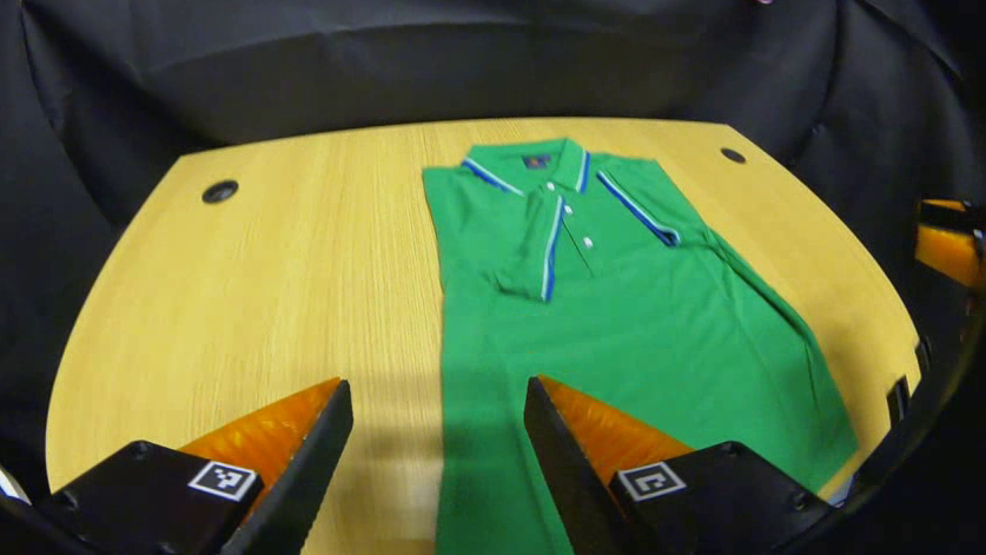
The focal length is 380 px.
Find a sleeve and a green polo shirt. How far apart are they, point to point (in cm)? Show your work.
Sleeve: at (494, 226), depth ≈ 35.9 cm
Green polo shirt: at (604, 297), depth ≈ 28.7 cm
Offset across the image ≈ 10.8 cm
Depth offset = 35.9 − 28.7 = 7.2 cm
Straight-line distance = √(offset across the image² + depth offset²) = √(10.8² + 7.2²) = 13.0 cm
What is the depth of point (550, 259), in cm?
31.7
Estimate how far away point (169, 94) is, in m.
0.42
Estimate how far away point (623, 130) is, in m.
0.56
